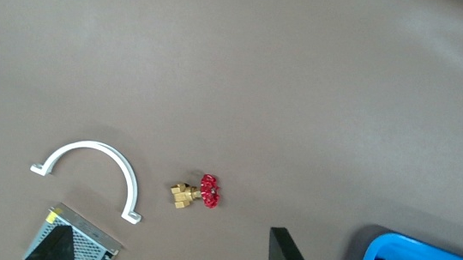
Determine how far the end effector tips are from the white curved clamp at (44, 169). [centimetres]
44.8 cm.
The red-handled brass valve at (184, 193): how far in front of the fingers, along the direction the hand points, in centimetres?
35.6 cm.
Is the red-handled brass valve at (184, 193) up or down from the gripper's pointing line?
Down.
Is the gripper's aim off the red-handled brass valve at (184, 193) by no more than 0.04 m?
No.
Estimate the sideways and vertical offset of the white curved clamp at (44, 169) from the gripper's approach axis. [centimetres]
23.5 cm left and 5.3 cm down.
